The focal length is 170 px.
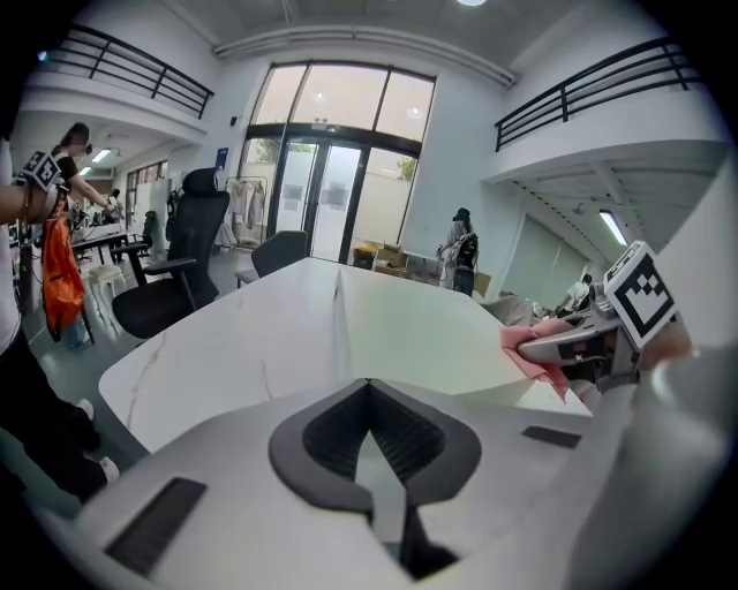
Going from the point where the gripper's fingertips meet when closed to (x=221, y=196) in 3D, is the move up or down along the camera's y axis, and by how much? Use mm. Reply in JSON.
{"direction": "up", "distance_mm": 576}

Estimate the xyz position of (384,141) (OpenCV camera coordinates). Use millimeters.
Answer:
(322, -2779, 2532)

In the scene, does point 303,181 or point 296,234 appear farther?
point 303,181

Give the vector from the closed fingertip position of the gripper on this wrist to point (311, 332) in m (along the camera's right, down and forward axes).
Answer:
(-0.089, 0.003, 0.139)

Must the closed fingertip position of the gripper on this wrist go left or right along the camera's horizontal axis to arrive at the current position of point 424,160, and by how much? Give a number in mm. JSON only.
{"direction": "right", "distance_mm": 983}

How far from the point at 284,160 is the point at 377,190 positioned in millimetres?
1898

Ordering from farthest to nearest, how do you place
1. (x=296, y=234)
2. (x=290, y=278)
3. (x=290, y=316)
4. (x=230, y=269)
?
(x=230, y=269) → (x=296, y=234) → (x=290, y=278) → (x=290, y=316)

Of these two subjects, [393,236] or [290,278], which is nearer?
[290,278]

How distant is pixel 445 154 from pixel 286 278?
3468mm

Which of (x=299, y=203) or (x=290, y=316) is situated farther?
(x=299, y=203)

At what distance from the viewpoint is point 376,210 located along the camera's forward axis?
305.0cm

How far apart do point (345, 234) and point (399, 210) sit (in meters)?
1.120

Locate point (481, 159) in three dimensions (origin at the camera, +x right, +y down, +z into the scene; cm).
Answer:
(207.9, -246.0, 234.5)

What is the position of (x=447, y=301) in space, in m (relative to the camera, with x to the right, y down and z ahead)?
(0.264, 0.021, 0.535)

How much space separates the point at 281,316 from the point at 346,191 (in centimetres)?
329.1

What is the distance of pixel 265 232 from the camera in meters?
3.112

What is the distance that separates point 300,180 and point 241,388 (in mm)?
3662

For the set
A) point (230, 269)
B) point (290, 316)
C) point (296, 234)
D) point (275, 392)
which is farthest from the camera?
point (230, 269)

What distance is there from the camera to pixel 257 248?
0.943 m

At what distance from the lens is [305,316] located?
11.12 inches

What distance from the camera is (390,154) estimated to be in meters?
2.657

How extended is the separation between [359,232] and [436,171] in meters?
1.779

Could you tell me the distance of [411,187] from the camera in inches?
112.43

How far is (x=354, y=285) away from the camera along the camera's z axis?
0.486 m

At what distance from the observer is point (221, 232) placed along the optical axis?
9.123 ft

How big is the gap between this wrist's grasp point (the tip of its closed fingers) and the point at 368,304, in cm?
27.3

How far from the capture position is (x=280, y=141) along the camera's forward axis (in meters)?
2.457
